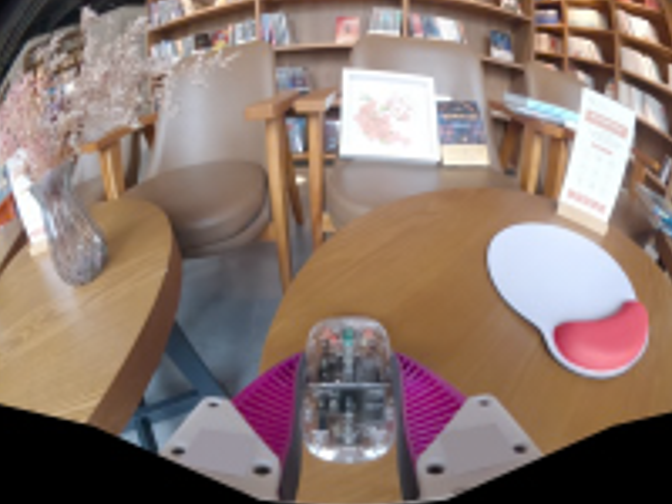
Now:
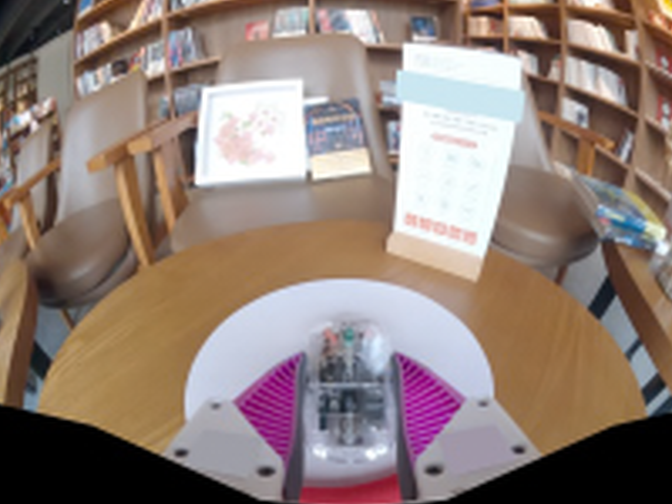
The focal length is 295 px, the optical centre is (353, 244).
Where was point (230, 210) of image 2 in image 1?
[382, 179]
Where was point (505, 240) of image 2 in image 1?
hidden
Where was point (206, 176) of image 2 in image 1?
[348, 148]
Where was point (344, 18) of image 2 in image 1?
[434, 24]
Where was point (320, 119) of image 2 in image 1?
[449, 114]
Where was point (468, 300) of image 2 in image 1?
[604, 245]
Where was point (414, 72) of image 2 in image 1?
[587, 106]
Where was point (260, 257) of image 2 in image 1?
[480, 205]
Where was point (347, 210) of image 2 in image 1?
[484, 191]
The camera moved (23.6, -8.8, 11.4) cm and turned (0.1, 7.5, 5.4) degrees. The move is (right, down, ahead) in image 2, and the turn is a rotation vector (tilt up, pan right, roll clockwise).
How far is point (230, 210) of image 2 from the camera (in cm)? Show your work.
Same point in image 1: (382, 179)
Lens distortion: too large to triangulate
Depth ≈ 61.0 cm
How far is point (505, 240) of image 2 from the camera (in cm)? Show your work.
Same point in image 1: hidden, so can't triangulate
Depth ≈ 60.2 cm
